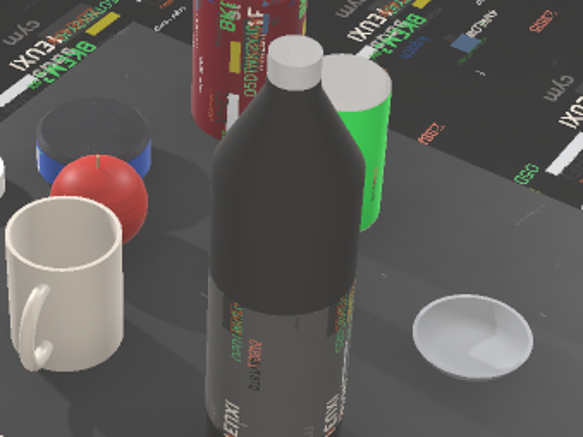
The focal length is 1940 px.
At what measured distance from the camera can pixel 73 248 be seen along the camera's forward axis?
4.341ft

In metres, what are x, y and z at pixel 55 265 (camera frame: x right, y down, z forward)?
(-0.161, 0.032, 1.331)

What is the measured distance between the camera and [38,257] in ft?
4.328

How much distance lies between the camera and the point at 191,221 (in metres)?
1.422

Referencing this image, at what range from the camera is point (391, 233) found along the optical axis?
55.99 inches

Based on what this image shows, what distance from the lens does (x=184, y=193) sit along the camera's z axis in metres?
1.446

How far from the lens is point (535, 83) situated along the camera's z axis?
2.936 metres

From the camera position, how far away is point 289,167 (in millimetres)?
1066

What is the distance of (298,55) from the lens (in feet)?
3.449

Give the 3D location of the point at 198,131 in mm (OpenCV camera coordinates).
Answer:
(-72, -67, 1504)

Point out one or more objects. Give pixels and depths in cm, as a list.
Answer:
- bowl (472, 338): 133.5 cm
- mug (64, 301): 125.6 cm
- can (92, 135): 143.7 cm
- jar (241, 16): 140.9 cm
